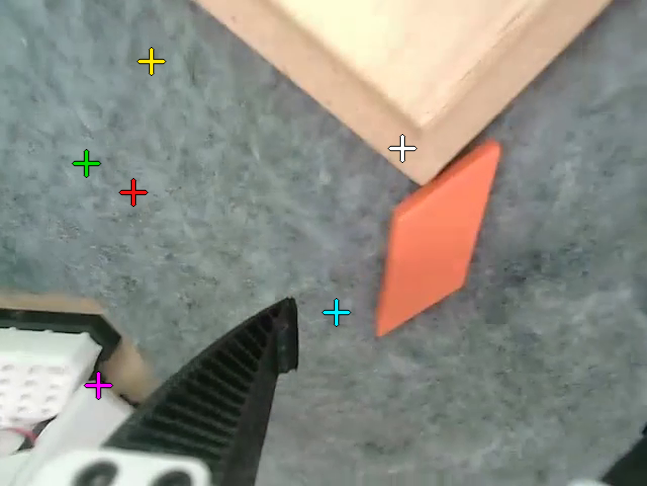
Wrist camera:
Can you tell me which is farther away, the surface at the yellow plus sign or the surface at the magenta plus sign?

The surface at the magenta plus sign.

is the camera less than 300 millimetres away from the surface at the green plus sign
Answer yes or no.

Yes.

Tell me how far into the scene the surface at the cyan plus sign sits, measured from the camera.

167 millimetres.

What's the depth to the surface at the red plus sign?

149 millimetres.

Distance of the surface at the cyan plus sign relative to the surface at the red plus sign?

80 millimetres.

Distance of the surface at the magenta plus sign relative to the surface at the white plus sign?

148 millimetres.

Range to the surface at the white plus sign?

133 millimetres.

